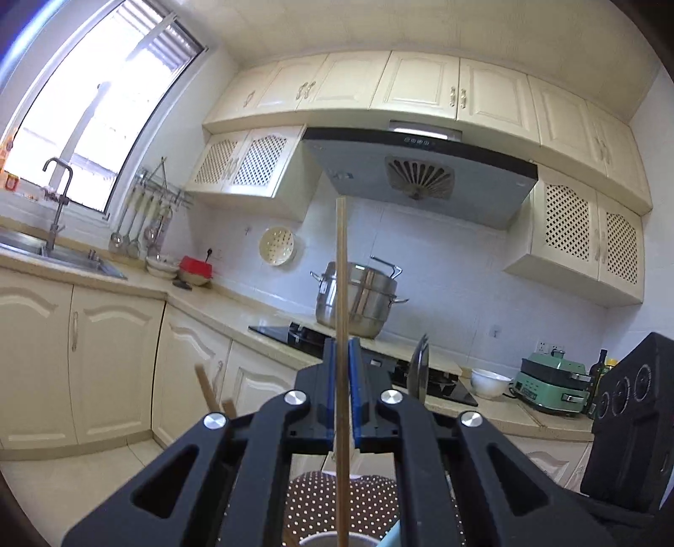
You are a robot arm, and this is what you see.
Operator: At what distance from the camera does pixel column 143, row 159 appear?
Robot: The distance from the camera to pixel column 143, row 159 is 101 cm.
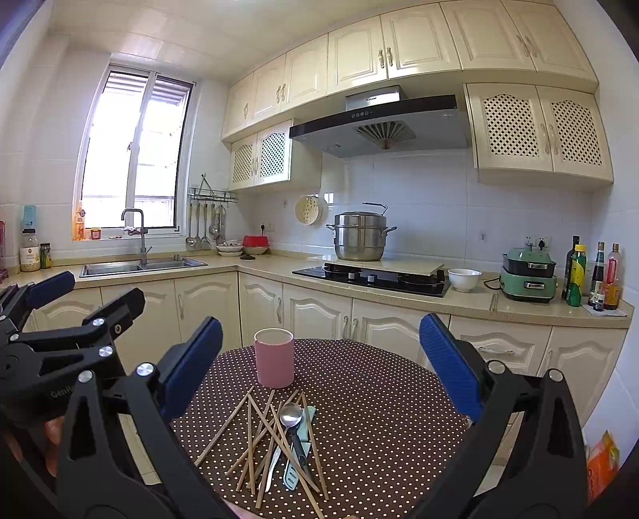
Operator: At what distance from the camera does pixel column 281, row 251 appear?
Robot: The distance from the camera to pixel column 281, row 251 is 203 cm.
